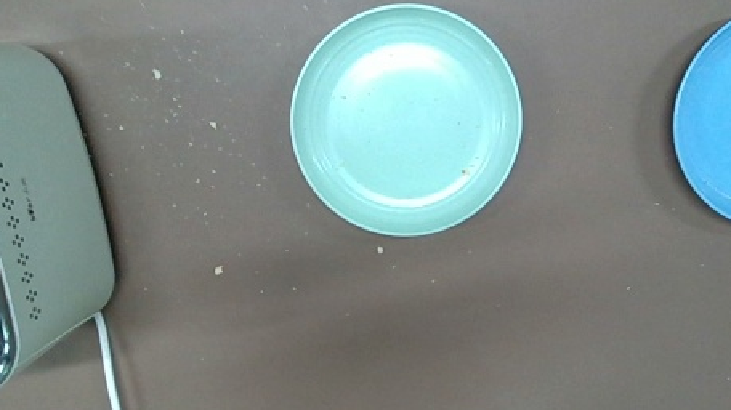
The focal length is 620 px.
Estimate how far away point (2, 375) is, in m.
0.405
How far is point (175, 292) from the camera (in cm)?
57.7
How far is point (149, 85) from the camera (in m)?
0.545
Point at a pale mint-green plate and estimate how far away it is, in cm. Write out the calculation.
Pixel: (406, 117)
Edge pixels: (406, 4), (406, 236)
Span in the image = 236 - 4 = 232 px
Real span: about 20.0 cm
Distance = focal length * real span / span in the image = 620 * 20.0 / 232 = 53.4 cm
